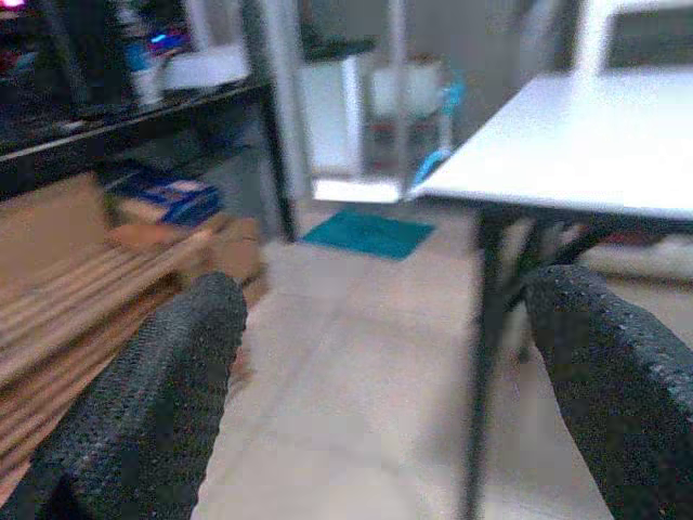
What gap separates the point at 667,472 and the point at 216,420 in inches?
2.92

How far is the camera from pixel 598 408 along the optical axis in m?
0.075

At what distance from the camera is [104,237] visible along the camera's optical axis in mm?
937

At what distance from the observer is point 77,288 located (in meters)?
0.800

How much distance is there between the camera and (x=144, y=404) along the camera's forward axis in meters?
0.061

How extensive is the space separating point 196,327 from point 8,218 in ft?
3.230

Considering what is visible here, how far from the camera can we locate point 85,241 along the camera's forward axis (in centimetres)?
96.7

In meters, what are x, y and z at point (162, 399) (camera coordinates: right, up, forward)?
(-0.027, -0.020, 0.064)

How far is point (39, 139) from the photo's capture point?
2.893 feet

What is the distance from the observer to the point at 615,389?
71 millimetres

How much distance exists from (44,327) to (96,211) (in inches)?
14.59

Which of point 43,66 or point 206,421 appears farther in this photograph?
point 43,66

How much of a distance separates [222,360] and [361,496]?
878mm

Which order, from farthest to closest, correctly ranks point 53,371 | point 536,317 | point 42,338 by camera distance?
1. point 53,371
2. point 42,338
3. point 536,317

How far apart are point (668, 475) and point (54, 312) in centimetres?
86.6

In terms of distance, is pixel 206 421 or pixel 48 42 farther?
pixel 48 42

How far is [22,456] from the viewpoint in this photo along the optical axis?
2.337ft

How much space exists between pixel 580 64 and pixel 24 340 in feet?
4.293

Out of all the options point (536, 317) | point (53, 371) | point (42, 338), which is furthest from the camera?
point (53, 371)

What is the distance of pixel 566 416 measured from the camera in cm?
8.6

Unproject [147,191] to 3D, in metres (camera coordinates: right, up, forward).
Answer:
(-0.524, 0.174, 1.137)

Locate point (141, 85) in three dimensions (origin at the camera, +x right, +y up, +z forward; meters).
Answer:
(-0.552, 0.458, 1.156)

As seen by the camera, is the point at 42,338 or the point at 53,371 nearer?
the point at 42,338
